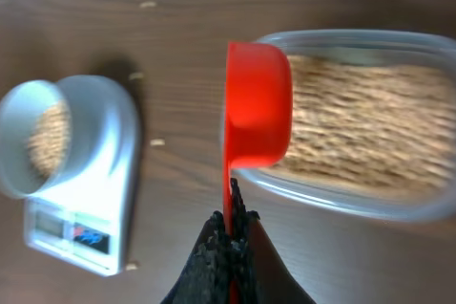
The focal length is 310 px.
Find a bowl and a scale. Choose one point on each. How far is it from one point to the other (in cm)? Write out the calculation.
Bowl: at (361, 47), depth ≈ 21.2 cm
Scale: at (78, 209), depth ≈ 36.2 cm
Gap in the image plane ≈ 30.4 cm
Depth gap = 36.2 - 21.2 = 15.0 cm
Total distance = sqrt(gap in the image plane^2 + depth gap^2) = sqrt(30.4^2 + 15.0^2) = 33.9 cm
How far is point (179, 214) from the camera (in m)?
0.331
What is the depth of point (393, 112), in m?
0.222
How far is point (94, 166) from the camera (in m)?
0.337
